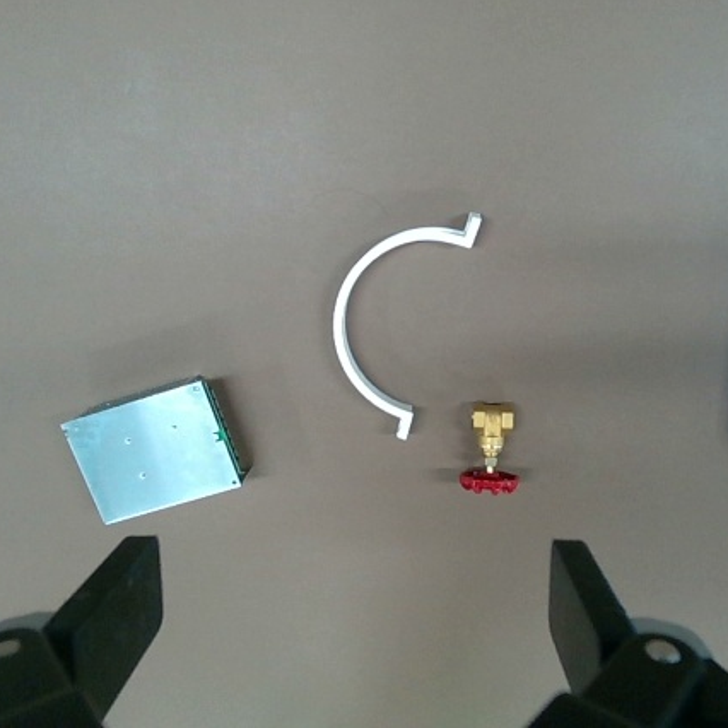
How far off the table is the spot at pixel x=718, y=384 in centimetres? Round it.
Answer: 0 cm.
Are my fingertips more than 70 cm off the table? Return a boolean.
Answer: False.
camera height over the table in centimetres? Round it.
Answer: 56 cm.
